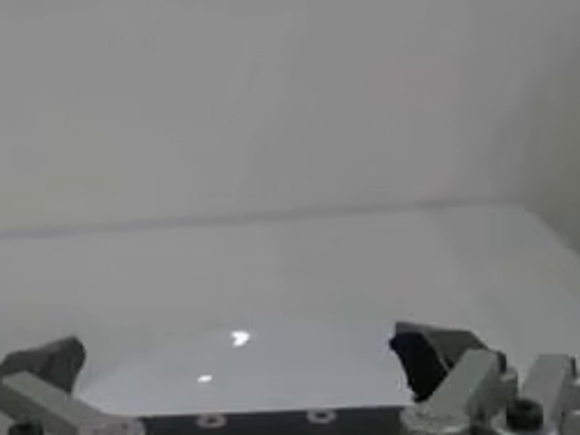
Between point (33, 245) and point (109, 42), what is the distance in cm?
21.1

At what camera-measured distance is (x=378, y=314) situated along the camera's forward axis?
1.950 ft

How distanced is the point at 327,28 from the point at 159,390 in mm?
387

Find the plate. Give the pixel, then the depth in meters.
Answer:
[150,357], 0.508 meters

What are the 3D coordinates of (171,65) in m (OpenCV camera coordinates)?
(-0.113, -0.144, 0.705)

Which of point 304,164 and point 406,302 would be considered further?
point 304,164

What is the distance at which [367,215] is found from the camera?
0.780 m

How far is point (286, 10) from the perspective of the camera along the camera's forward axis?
27.56 inches

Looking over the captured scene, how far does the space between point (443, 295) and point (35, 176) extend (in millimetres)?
400

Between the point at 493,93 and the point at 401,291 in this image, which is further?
the point at 493,93

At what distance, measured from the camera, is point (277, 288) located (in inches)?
24.86

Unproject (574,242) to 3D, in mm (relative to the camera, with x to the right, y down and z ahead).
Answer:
(297, 25, 846)

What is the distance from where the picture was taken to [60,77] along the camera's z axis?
69.4cm

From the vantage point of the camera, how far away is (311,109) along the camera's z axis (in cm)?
74.3

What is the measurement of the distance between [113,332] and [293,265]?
17.7 centimetres

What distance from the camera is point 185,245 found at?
72.0 centimetres

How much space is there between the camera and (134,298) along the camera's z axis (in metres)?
0.620
